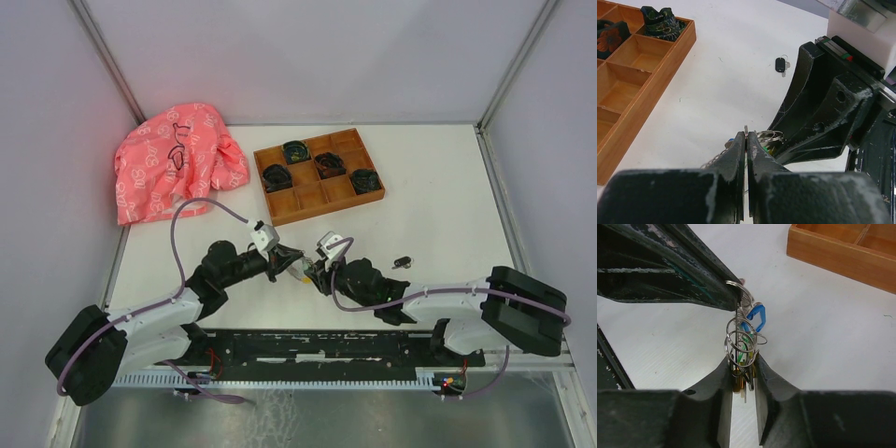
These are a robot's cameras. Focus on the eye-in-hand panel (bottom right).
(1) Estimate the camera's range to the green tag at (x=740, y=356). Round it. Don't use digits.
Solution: Twelve centimetres.
